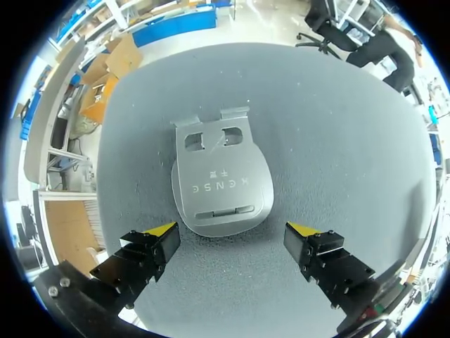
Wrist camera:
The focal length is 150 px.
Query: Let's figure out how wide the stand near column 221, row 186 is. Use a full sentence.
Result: The real width of the stand near column 221, row 186 is roughly 0.088 m.
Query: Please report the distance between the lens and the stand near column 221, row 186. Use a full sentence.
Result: Relative to the camera, the stand near column 221, row 186 sits at a depth of 0.105 m.
